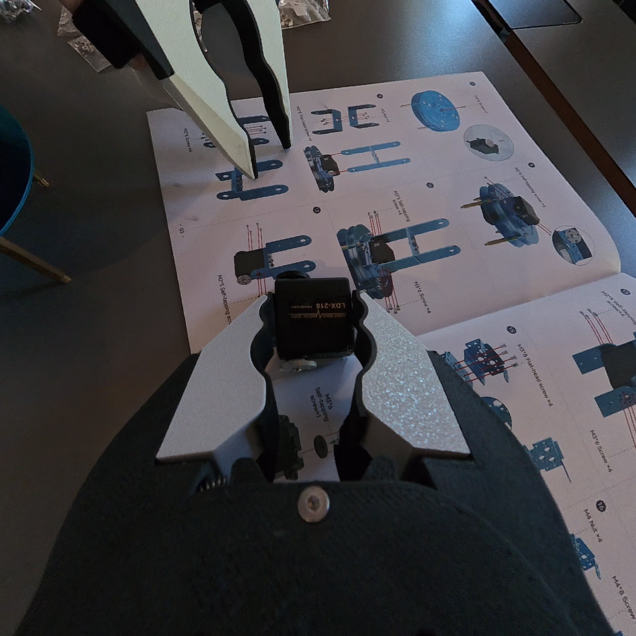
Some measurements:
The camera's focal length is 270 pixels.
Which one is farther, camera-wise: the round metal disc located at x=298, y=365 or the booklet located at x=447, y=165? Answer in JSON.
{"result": "booklet"}
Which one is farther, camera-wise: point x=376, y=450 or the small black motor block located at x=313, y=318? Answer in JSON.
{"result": "small black motor block located at x=313, y=318"}
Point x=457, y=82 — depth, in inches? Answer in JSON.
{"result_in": 9}
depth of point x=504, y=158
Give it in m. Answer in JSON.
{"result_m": 0.21}
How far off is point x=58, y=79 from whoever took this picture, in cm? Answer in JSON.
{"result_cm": 19}
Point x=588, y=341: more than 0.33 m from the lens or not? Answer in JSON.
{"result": false}
